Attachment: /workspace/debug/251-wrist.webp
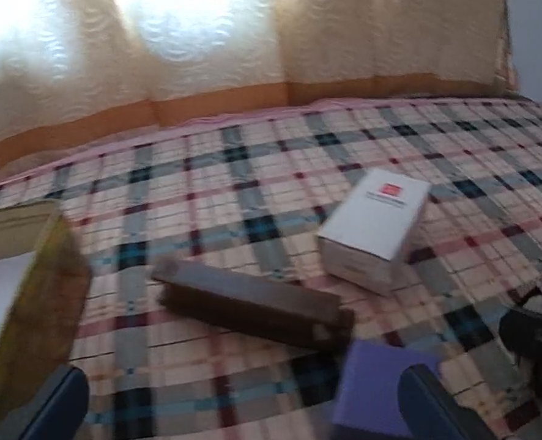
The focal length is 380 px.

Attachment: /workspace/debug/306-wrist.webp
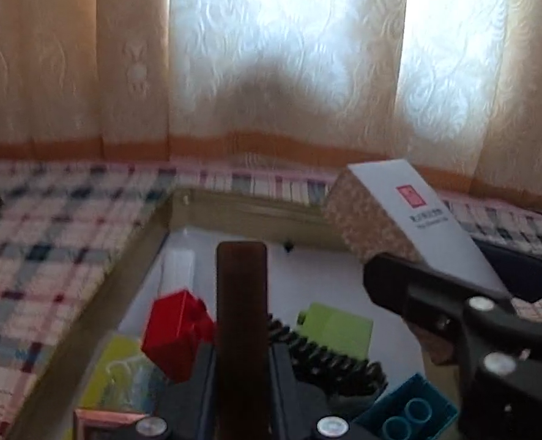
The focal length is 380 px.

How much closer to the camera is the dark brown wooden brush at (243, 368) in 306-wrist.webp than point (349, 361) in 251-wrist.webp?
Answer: 1.2 inches
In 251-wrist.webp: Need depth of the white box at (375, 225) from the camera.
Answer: 7.5 inches
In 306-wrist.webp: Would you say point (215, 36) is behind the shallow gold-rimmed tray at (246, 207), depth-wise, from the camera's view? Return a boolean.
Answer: true
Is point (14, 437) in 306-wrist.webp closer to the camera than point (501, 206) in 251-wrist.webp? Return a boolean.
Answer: true
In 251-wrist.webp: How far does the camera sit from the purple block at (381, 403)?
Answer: 4.7 inches
